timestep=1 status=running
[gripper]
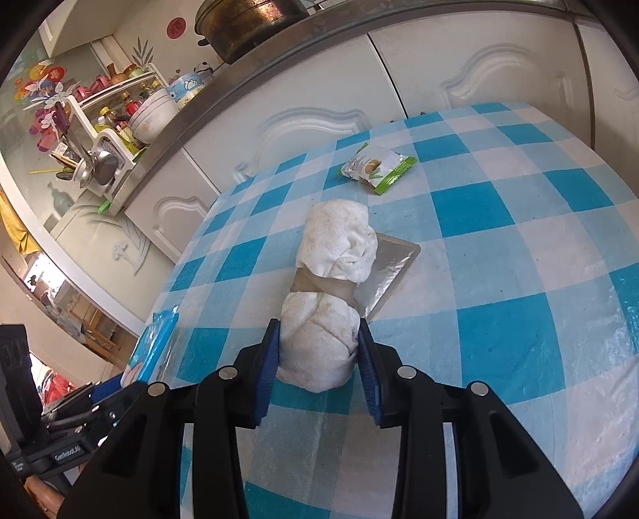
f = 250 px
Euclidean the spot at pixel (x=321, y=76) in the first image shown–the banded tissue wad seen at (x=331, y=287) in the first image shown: 346 millimetres
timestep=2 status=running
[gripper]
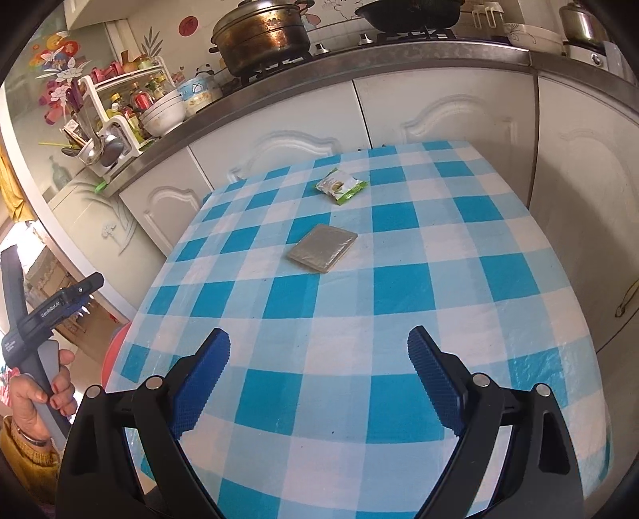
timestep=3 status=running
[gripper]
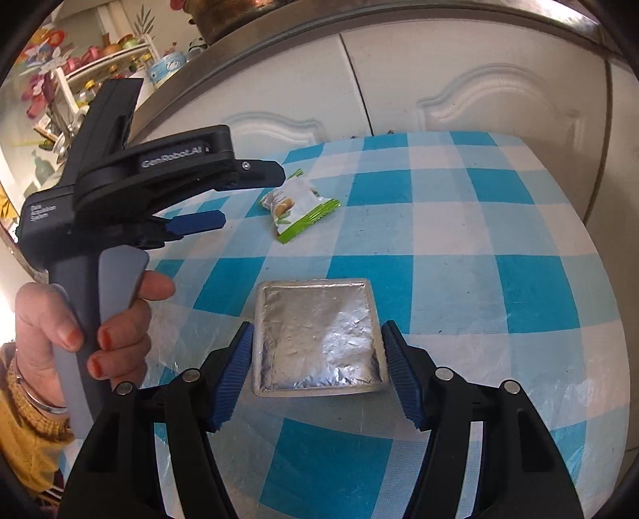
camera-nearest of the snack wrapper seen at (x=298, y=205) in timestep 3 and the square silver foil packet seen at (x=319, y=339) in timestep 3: the square silver foil packet
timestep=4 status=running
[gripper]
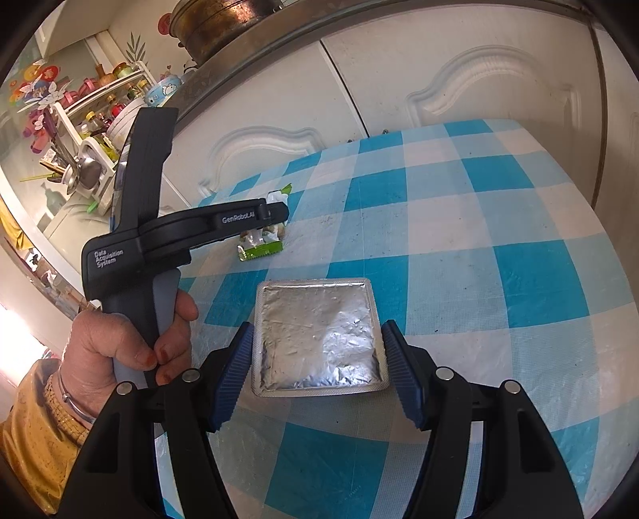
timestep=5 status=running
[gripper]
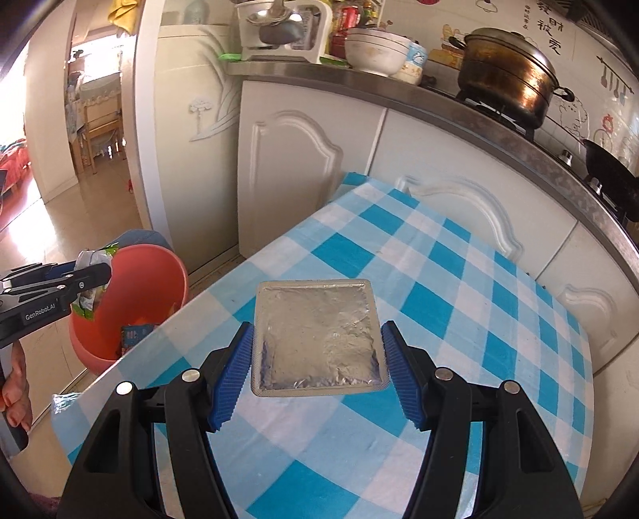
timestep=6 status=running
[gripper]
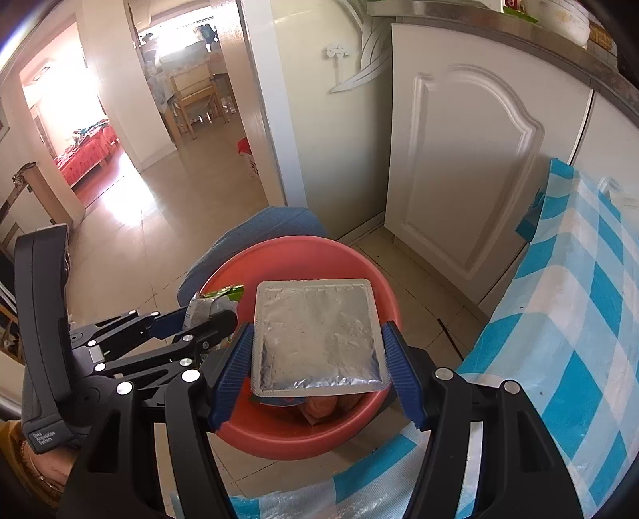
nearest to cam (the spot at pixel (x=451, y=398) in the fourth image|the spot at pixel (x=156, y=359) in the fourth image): the spot at pixel (x=451, y=398) in the fourth image
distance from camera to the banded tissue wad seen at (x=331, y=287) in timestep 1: 114 millimetres
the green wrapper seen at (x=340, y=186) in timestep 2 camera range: 347 millimetres
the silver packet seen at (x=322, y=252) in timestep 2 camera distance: 276 millimetres
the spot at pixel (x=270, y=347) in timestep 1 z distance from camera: 97 millimetres
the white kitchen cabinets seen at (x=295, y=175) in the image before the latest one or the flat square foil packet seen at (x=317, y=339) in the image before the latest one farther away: the white kitchen cabinets
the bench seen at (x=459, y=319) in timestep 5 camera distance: 242 millimetres
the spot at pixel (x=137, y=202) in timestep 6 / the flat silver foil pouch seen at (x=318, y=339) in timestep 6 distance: 1939 millimetres
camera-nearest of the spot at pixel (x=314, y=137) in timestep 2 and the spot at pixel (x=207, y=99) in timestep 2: the spot at pixel (x=314, y=137) in timestep 2
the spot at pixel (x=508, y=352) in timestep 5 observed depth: 219 millimetres
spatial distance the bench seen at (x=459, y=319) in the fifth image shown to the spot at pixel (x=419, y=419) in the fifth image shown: 221 millimetres
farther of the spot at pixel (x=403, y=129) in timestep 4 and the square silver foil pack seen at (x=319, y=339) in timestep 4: the spot at pixel (x=403, y=129) in timestep 4
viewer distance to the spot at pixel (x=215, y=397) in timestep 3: 66 millimetres
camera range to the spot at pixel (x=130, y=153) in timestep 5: 486 millimetres
